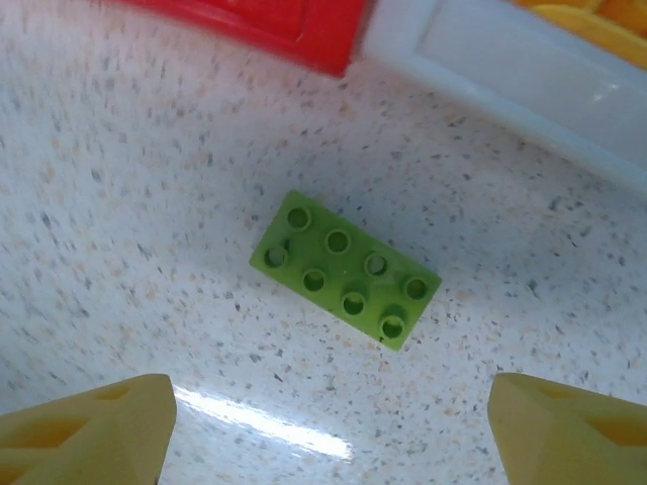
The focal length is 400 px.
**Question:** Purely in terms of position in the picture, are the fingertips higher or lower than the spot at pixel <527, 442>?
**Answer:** higher

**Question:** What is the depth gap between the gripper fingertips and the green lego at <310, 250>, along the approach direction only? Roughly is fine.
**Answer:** 6cm

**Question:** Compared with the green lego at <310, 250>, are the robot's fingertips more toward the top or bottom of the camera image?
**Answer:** bottom

